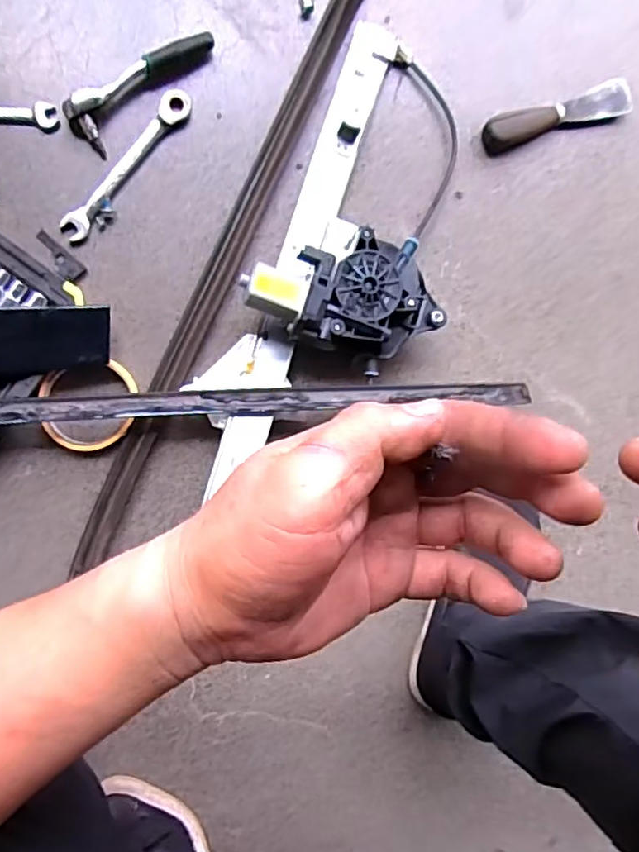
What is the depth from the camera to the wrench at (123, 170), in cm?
55.5
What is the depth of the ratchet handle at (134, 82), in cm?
54.4
